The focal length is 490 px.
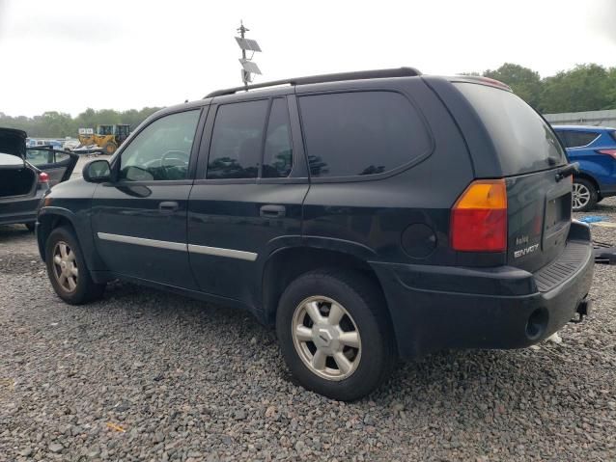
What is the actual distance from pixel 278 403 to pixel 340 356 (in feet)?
1.50

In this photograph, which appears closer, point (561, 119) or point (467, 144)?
point (467, 144)

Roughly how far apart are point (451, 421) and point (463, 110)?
1.62 metres

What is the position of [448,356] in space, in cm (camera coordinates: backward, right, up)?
(-329, 95, -85)

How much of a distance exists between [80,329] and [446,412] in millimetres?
2932

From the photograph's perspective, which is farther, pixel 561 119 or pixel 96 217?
pixel 561 119

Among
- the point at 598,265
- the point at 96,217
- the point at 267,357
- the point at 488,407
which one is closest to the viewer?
the point at 488,407

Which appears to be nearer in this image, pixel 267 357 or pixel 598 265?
pixel 267 357

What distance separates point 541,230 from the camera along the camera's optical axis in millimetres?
2563

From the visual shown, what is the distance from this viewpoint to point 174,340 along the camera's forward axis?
3.69 m

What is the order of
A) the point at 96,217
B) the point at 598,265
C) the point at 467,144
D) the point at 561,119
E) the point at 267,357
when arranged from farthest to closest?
the point at 561,119 > the point at 598,265 > the point at 96,217 > the point at 267,357 > the point at 467,144

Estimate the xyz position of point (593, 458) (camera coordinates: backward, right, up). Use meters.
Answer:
(-2.26, 1.32, -1.06)

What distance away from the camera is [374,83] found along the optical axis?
2653mm

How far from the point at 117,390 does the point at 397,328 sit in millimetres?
1748

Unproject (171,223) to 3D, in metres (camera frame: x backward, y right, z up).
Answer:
(-3.48, -0.97, 0.06)

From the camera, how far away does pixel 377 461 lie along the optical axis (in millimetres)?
2294

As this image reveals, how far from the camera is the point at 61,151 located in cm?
869

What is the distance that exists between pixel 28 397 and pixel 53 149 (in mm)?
7061

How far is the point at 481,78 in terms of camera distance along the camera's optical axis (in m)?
2.84

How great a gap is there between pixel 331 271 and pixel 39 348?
239 centimetres

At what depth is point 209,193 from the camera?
3.25m

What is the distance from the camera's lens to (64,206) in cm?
438

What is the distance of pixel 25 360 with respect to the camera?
3.43 m
